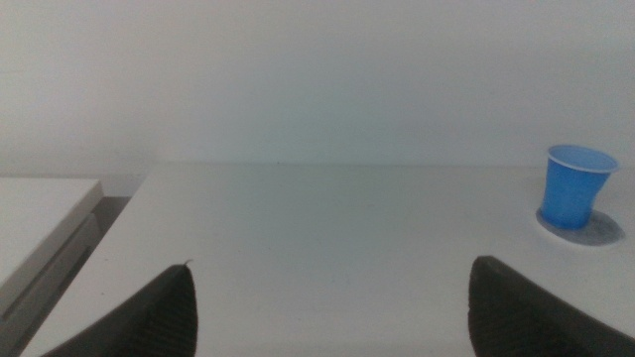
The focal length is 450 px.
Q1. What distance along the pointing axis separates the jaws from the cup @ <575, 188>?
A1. 33.0 cm.

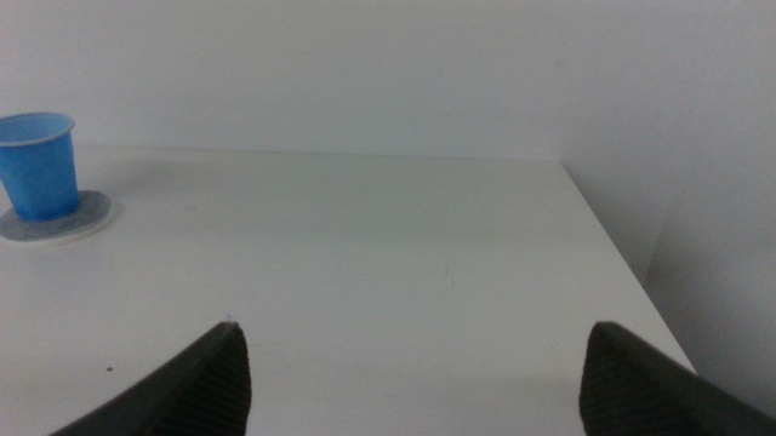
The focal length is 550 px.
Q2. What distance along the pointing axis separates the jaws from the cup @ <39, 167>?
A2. 33.2 cm.

